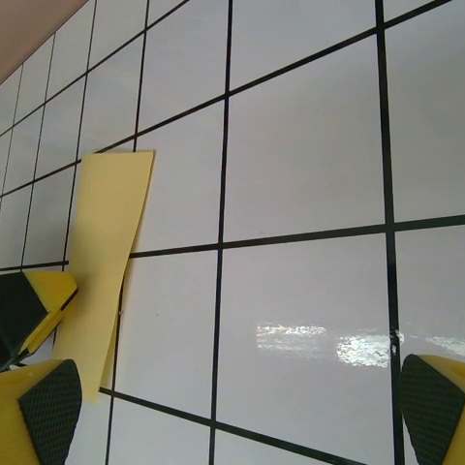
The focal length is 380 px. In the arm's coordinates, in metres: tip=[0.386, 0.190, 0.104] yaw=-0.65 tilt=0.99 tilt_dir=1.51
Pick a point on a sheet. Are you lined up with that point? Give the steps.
Sheet: at (106, 242)
Where the gripper would land if lowered straight down: (381, 365)
Gap right in the image ≈ -0.209 m
Gap up in the image ≈ 0.095 m
Image right, in the arm's axes = (cos(yaw), sin(yaw)) = (cos(-0.65), sin(-0.65)) = (0.796, -0.605)
Image up, in the arm's axes = (-sin(yaw), cos(yaw)) = (0.605, 0.796)
Move = gap right × image right + gap up × image up = -0.209 × (0.796, -0.605) + 0.095 × (0.605, 0.796) = (-0.109, 0.202) m
New position = tip + move = (0.386, 0.190) + (-0.109, 0.202) = (0.277, 0.392) m
Length of the move = √((-0.109)² + 0.202²) = 0.230 m
Lined up (within 0.02 m)? 0.230 ≥ 0.02, so no
